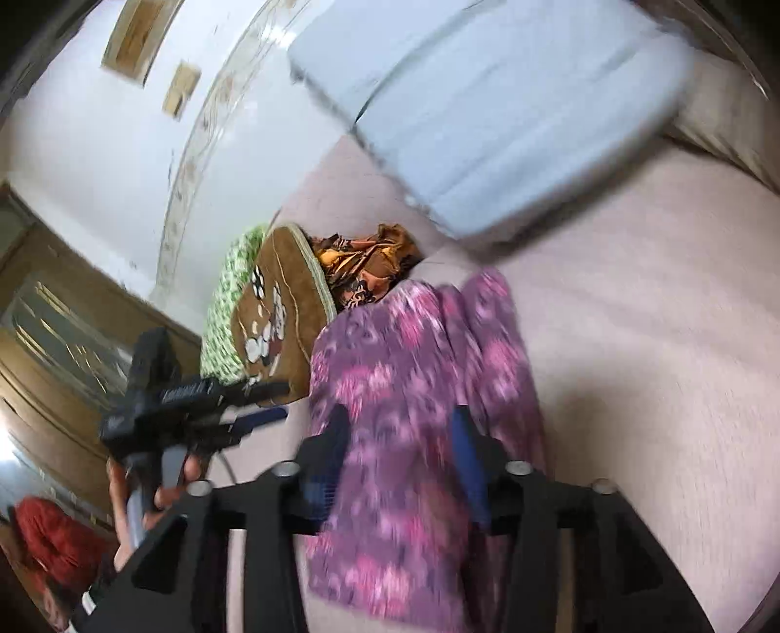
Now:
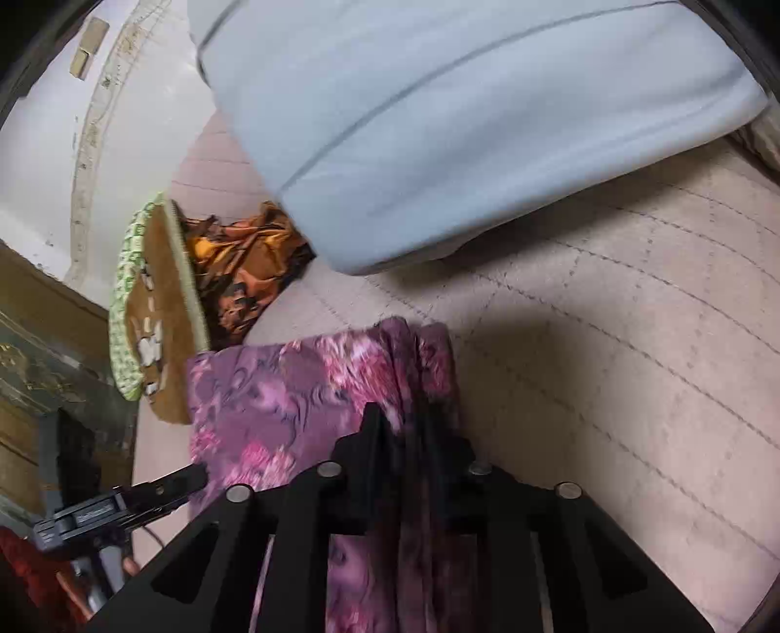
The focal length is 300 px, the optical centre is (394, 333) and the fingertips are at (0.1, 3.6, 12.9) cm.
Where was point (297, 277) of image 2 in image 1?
[402, 279]
